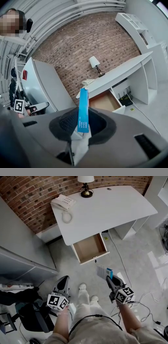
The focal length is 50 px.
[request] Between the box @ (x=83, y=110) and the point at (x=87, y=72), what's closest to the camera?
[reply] The box @ (x=83, y=110).
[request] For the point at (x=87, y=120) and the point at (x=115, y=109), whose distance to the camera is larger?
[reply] The point at (x=115, y=109).
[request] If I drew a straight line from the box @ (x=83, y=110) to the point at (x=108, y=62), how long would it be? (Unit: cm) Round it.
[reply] 107 cm.
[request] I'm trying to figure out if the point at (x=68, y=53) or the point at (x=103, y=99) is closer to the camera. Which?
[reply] The point at (x=103, y=99).
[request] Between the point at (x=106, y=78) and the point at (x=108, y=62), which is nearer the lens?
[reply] The point at (x=106, y=78).
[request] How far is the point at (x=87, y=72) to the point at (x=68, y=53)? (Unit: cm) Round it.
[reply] 60 cm.
